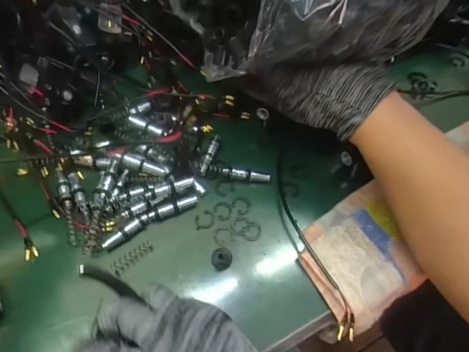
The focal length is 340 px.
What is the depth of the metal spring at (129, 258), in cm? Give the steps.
Edges: (112, 272), (150, 242)
Real size ≈ 4.5 cm
Size in the image = √((150 − 112)² + (272 − 242)²) = 48 px
Distance from the camera = focal length × real size / size in the image = 340 × 4.5 / 48 = 31.9 cm
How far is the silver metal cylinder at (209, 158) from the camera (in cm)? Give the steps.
Edges: (217, 134), (200, 175)
Real size ≈ 4.8 cm
Size in the image = √((217 − 200)² + (175 − 134)²) = 44 px
Distance from the camera = focal length × real size / size in the image = 340 × 4.8 / 44 = 37.1 cm
